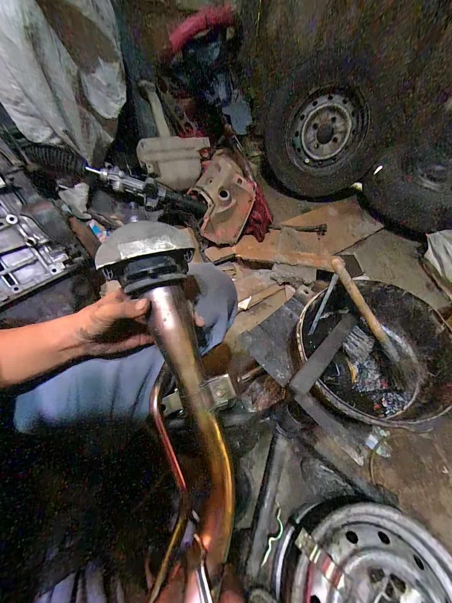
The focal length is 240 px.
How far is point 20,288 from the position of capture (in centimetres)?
60.0

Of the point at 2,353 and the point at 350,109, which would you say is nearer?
the point at 2,353

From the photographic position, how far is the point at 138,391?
35.3 cm

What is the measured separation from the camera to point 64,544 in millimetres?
284

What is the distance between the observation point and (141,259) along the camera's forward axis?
8.53 inches

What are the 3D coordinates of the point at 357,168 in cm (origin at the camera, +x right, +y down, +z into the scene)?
(61.9, -62.8, 113.0)

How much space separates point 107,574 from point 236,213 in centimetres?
98.5

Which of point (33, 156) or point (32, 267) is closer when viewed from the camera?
point (32, 267)

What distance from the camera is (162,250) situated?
221 mm

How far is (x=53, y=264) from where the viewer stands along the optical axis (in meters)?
0.625

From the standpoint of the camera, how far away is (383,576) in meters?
0.447

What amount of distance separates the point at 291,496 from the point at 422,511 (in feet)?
1.054

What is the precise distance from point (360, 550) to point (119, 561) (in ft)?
1.498

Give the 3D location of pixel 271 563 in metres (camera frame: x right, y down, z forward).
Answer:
(0.102, 0.580, 0.532)

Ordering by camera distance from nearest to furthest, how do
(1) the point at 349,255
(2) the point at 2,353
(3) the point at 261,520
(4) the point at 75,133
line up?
(2) the point at 2,353 < (3) the point at 261,520 < (4) the point at 75,133 < (1) the point at 349,255

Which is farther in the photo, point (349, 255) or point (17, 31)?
point (349, 255)

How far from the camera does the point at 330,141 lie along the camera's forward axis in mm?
1114

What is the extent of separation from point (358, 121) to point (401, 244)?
1.838 ft

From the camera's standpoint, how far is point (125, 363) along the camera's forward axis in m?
0.339

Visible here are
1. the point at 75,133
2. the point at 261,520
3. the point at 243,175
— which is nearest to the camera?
the point at 261,520

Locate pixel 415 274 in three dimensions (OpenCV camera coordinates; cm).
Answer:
(80.5, -11.5, 101.8)

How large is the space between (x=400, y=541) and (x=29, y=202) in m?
1.118

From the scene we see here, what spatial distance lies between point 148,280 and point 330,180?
4.243 feet
